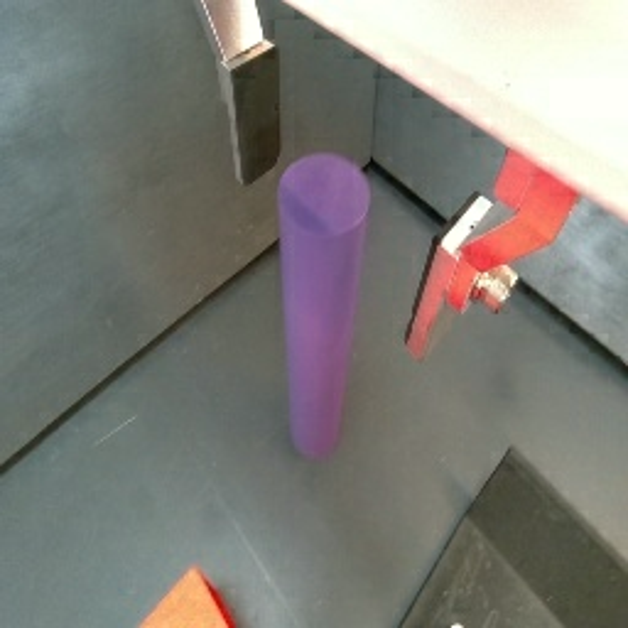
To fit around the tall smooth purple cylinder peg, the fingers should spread 0.028 m.
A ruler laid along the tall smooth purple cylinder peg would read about 0.146 m.
